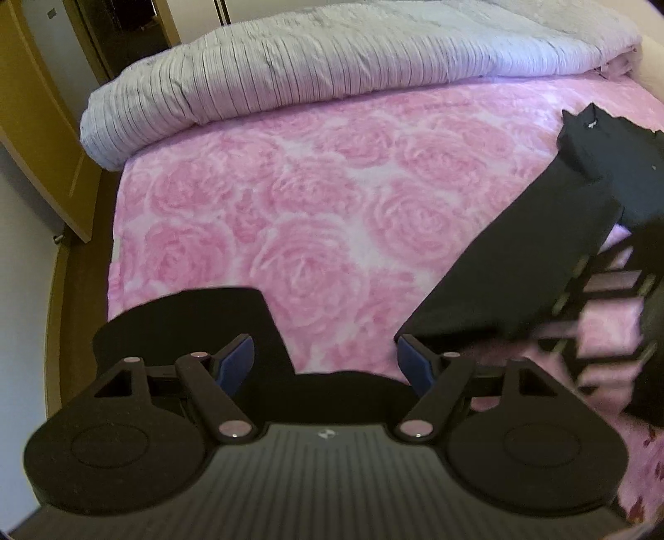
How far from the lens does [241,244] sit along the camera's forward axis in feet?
1.15

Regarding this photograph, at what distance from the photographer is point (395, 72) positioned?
47.1 centimetres

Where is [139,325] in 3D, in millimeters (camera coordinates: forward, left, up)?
(287, 208, -54)

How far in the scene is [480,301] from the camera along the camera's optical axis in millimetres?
284

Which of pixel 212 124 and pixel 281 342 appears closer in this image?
pixel 281 342

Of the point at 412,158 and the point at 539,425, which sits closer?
the point at 539,425

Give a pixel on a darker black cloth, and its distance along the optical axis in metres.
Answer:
(187, 328), 0.281 metres

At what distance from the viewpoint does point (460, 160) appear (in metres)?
0.41

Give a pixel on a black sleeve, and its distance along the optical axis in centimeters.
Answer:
(519, 258), 30.7 centimeters

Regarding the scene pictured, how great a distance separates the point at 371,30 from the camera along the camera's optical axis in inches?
18.34

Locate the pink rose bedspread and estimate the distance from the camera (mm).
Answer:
[316,200], 382 mm

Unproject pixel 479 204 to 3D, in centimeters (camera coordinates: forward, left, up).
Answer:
(36.0, -19.0, 9.1)

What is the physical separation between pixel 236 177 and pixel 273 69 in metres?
0.19

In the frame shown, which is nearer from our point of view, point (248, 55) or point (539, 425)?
point (539, 425)

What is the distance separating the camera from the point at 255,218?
0.37 metres

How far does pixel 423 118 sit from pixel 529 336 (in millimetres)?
393

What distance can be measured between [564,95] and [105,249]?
1.58 metres

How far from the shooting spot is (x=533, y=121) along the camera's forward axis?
0.46 meters

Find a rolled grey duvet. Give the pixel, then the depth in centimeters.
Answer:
[332, 71], 43.8 centimeters

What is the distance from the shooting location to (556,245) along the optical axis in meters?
0.31

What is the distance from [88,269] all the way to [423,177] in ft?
3.89
